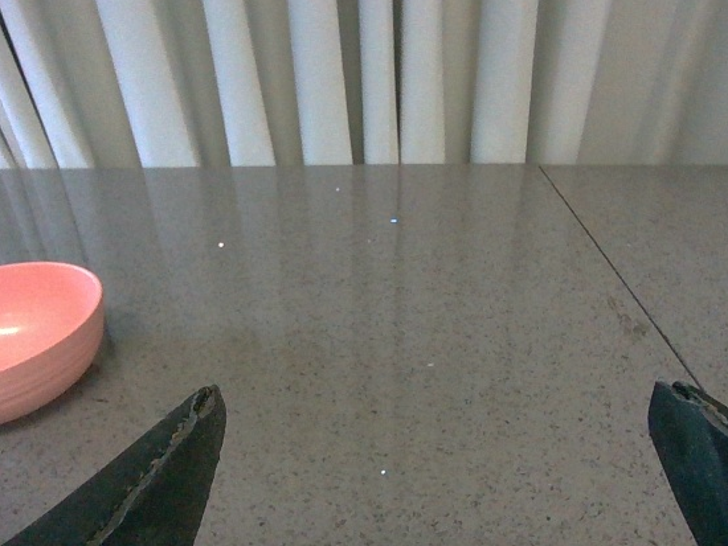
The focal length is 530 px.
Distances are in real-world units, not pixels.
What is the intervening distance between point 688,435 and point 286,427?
0.807ft

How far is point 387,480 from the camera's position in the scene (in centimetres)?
26.8

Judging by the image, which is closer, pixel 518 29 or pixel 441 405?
pixel 441 405

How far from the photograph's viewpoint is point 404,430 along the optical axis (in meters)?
0.298

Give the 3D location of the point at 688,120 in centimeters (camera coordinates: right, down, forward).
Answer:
(44.0, -20.6, 69.8)

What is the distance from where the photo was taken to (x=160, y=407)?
1.046ft

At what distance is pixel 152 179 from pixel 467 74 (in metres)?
0.422

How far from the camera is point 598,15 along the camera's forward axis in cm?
60.4

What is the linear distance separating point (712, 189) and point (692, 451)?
65.5 centimetres

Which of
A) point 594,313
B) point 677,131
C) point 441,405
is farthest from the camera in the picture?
point 677,131

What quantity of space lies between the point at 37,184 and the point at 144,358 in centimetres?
43.7

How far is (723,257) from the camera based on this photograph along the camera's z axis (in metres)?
0.468

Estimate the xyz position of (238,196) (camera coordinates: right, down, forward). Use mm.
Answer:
(-146, -90, 623)

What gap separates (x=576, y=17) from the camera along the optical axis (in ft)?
1.996

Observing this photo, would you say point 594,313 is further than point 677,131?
No

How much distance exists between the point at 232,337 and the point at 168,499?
0.309m

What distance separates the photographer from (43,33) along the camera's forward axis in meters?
0.633

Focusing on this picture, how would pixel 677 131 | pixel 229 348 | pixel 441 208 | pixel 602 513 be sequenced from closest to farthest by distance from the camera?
pixel 602 513 < pixel 229 348 < pixel 441 208 < pixel 677 131

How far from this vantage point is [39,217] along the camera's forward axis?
58.2cm

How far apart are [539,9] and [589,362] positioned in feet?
1.548

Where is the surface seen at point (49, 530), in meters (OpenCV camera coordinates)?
(-0.039, 0.032, 0.065)

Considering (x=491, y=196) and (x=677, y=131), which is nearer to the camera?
(x=491, y=196)

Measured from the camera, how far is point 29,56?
25.11 inches
